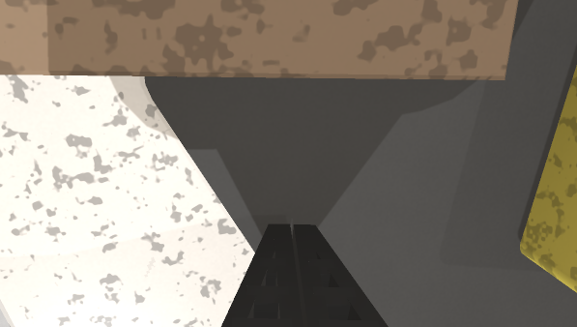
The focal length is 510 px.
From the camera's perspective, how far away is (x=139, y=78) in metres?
0.09

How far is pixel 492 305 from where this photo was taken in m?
0.13

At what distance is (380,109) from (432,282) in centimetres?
4.5

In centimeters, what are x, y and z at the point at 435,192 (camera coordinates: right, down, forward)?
(3.2, 0.6, 11.6)

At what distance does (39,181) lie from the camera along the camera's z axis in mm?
96

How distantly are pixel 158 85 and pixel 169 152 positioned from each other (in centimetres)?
1.4

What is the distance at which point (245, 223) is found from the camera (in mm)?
108

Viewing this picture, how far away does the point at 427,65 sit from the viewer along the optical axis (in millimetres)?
84

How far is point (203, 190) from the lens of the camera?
105 millimetres

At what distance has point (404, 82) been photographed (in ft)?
0.35

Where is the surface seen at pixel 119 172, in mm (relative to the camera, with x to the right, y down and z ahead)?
(-34, 2, 99)

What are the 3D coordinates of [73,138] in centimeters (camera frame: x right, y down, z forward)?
(-4.2, -0.5, 9.5)

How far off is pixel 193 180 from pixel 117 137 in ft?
0.06

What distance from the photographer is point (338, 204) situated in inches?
4.38

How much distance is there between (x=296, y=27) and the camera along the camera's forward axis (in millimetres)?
77
